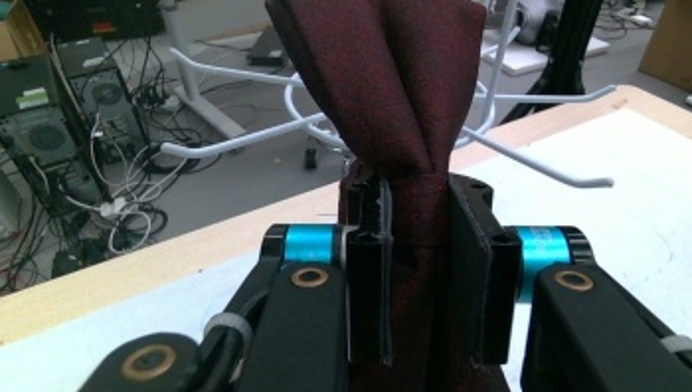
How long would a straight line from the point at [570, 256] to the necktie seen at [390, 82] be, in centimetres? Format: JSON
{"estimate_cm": 5.1}
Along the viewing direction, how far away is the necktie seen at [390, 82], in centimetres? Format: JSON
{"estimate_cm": 9.4}
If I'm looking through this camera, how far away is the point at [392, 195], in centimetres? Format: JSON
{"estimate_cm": 10.1}
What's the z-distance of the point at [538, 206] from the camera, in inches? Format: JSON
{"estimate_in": 17.2}
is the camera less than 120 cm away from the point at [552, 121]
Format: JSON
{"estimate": true}
